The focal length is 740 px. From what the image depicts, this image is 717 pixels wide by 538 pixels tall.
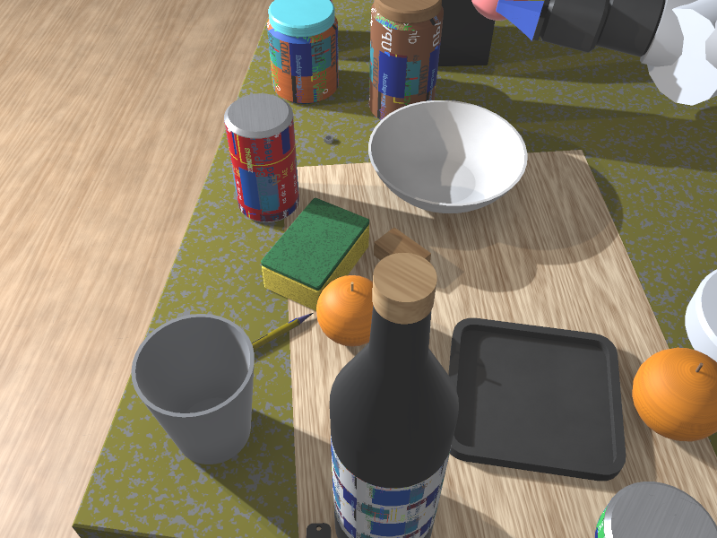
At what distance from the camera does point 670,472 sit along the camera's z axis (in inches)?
23.80

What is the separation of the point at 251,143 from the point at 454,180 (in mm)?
243

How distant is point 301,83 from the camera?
34.68 inches

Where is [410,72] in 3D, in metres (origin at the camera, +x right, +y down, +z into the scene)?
(0.057, -0.218, 0.821)

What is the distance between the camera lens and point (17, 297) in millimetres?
1473

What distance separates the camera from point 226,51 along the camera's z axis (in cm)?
202.0

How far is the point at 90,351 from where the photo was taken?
139.3cm

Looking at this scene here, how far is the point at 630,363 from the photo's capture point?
672mm

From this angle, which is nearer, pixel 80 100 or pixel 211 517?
pixel 211 517

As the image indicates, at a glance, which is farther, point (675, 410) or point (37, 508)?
point (37, 508)

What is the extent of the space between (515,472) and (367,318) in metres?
0.176

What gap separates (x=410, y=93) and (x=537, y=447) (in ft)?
1.397

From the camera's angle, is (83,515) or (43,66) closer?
(83,515)

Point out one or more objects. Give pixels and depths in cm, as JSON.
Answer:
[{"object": "bowl", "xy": [447, 155], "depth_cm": 84.4}, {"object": "cup", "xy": [196, 382], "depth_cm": 62.3}, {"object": "sponge", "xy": [315, 252], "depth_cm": 70.2}, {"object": "jar", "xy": [303, 49], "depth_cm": 84.5}]

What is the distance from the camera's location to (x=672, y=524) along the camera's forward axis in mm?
541

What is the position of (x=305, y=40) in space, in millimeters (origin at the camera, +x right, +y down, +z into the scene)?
(-60, -259, 839)

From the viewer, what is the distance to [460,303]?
715 millimetres

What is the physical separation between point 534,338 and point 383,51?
35.5 centimetres
